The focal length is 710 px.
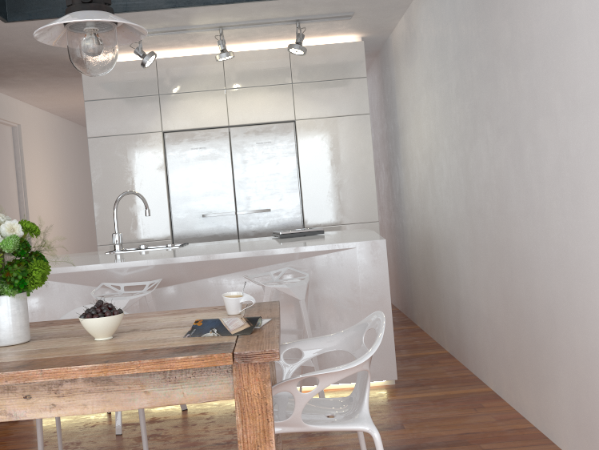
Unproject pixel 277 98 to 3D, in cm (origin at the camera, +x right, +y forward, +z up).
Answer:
(-18, 598, 107)

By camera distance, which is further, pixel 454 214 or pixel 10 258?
pixel 454 214

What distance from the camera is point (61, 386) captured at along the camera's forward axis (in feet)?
6.43

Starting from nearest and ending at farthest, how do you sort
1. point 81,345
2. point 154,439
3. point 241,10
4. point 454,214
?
point 81,345, point 154,439, point 454,214, point 241,10

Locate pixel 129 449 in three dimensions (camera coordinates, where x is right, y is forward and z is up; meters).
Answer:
(-0.83, 3.44, -1.09)

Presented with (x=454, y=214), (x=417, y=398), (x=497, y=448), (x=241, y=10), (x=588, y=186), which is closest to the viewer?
(x=588, y=186)

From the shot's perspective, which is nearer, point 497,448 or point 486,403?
point 497,448

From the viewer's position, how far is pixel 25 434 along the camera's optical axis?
12.6 feet

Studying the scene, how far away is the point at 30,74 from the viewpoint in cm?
644

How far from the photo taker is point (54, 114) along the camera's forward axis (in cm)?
891

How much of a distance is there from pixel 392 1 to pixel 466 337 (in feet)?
7.93

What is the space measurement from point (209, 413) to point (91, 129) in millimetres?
2998

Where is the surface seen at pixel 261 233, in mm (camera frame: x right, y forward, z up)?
(-320, 6022, -71)

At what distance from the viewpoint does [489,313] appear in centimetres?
388

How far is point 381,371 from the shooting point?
4.14 meters

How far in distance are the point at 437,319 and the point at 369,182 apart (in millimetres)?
1366

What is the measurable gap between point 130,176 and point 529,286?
3.74 meters

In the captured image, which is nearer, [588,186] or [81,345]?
[81,345]

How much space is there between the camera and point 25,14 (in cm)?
470

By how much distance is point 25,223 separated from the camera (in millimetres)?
2369

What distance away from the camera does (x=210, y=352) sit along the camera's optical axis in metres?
1.94

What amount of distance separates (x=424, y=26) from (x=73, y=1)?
3.04 metres

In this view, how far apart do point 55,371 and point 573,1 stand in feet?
6.87
